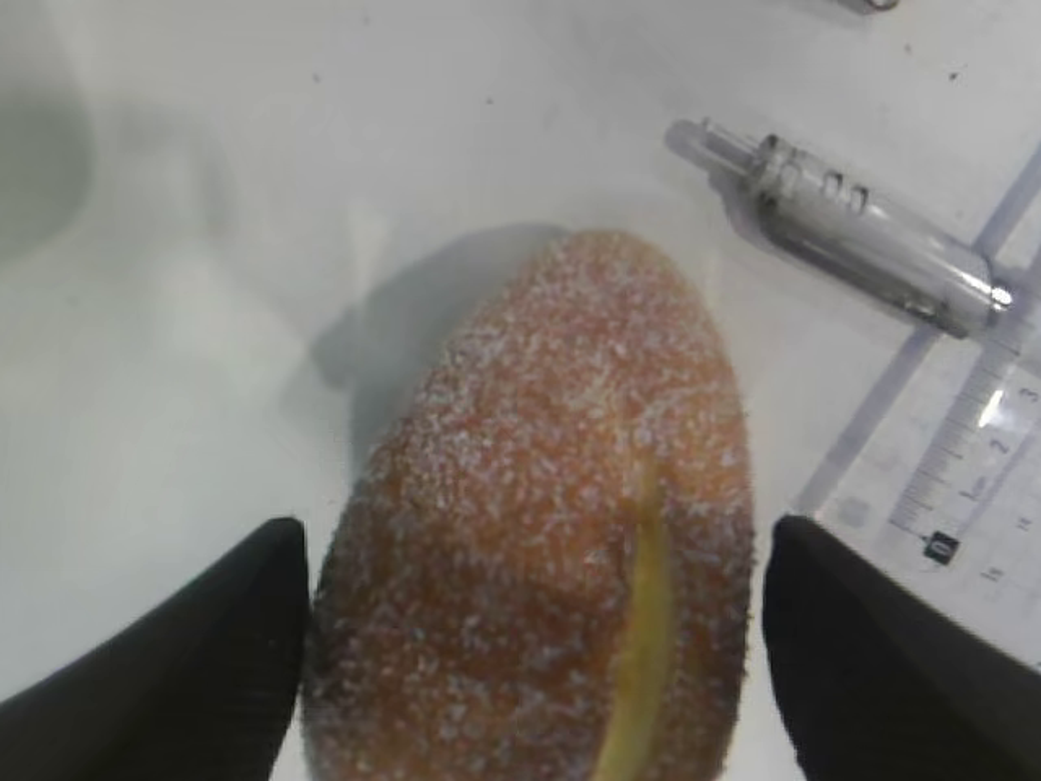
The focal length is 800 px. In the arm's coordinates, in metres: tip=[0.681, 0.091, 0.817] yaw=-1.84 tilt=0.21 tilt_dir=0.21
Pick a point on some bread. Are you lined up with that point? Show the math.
Bread: pixel (545, 523)
Spot straight below the gripper: (536, 574)
Gap right in the image ≈ 0.002 m
Gap up in the image ≈ 0.016 m
Image right, in the arm's axes = (cos(yaw), sin(yaw)) = (cos(-1.84), sin(-1.84)) = (-0.266, -0.964)
Image up, in the arm's axes = (-sin(yaw), cos(yaw)) = (0.964, -0.266)
Move = gap right × image right + gap up × image up = 0.002 × (-0.266, -0.964) + 0.016 × (0.964, -0.266) = (0.015, -0.006) m
Target = tip + move = (0.681, 0.091) + (0.015, -0.006) = (0.696, 0.085) m
Length of the move = √(0.015² + (-0.006)²) = 0.016 m
Lined up (within 0.02 m)? 0.016 < 0.02, so yes
